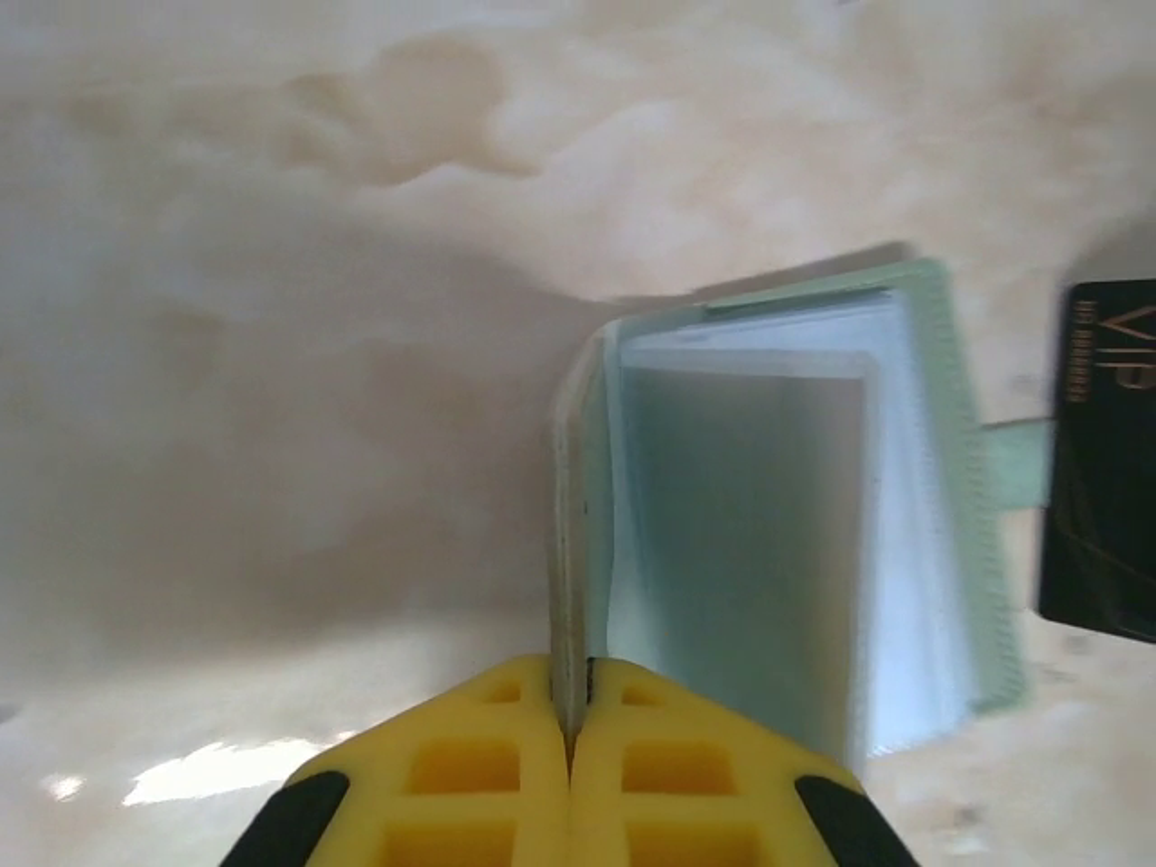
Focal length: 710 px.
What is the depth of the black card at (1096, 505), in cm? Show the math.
Actual size: about 8.5 cm
Edges: (1096, 284), (1096, 629)
Apparent size = 629 - 284 = 345 px
Distance from the camera = focal length * actual size / apparent size = 710 * 8.5 / 345 = 17.5 cm
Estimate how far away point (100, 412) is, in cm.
12.0
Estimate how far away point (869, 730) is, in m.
0.165
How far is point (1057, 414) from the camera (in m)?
0.177
